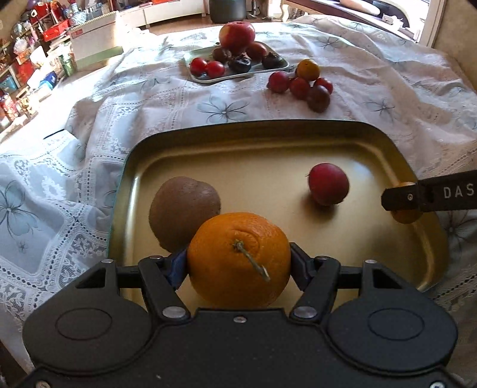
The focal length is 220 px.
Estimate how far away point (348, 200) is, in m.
0.212
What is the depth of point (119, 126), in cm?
28.8
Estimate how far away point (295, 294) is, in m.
0.165
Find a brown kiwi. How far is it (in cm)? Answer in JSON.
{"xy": [183, 212], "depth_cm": 16.5}
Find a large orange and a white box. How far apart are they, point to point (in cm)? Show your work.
Large orange: pixel (238, 258), depth: about 10.6 cm
White box: pixel (95, 42), depth: about 60.4 cm
Difference across the image: about 88.8 cm
Depth difference = 60.4 - 10.6 = 49.8 cm
Straight-line distance = sqrt(difference across the image^2 + depth difference^2) = sqrt(88.8^2 + 49.8^2) = 101.8 cm
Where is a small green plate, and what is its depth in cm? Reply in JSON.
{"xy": [203, 79], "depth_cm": 34.7}
